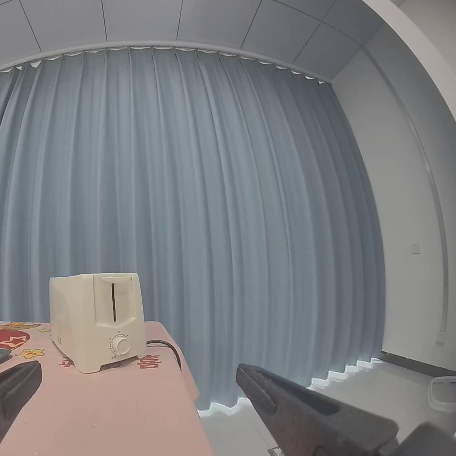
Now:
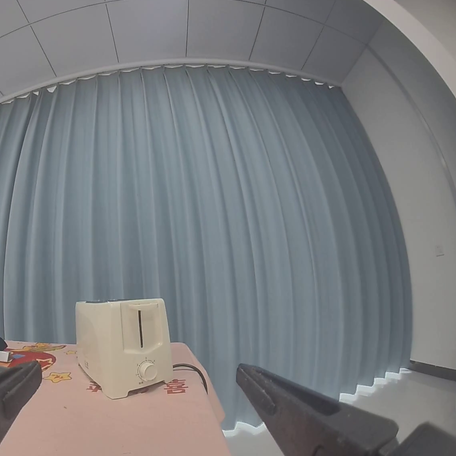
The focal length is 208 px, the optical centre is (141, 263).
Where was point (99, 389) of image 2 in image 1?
[71, 364]
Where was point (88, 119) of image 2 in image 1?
[71, 96]
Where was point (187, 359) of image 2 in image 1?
[161, 336]
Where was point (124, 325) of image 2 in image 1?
[96, 298]
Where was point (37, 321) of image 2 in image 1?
[13, 302]
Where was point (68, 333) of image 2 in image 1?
[44, 312]
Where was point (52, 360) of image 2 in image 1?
[26, 338]
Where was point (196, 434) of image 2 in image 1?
[168, 407]
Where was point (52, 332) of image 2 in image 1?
[28, 313]
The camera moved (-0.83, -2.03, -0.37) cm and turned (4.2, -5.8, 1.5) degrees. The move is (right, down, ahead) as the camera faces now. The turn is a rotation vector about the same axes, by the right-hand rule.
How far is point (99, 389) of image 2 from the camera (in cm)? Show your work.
Same point in image 1: (71, 364)
Lens distortion: too large to triangulate
Estimated depth ~ 33.9 cm
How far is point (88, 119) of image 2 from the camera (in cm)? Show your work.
Same point in image 1: (71, 96)
Lens distortion: too large to triangulate
Estimated depth ~ 142.4 cm
